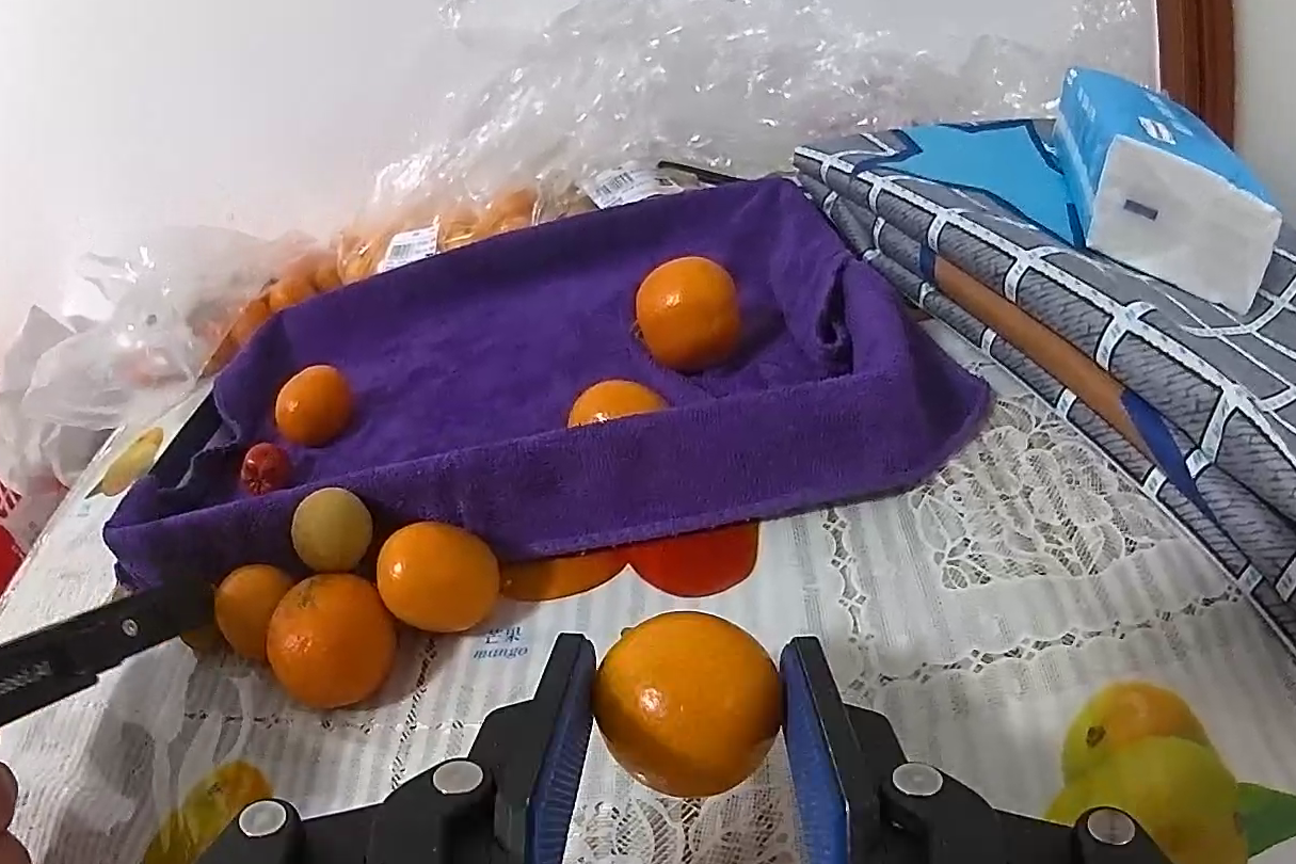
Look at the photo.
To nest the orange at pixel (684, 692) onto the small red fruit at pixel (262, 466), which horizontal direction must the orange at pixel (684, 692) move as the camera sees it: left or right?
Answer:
left
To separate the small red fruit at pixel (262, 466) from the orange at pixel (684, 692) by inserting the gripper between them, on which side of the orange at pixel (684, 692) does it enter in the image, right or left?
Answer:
left
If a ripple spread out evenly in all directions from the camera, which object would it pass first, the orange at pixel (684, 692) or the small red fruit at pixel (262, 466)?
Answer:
the orange
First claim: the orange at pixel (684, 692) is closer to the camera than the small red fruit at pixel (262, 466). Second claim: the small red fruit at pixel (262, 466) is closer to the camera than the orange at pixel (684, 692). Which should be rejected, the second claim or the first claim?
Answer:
the second claim
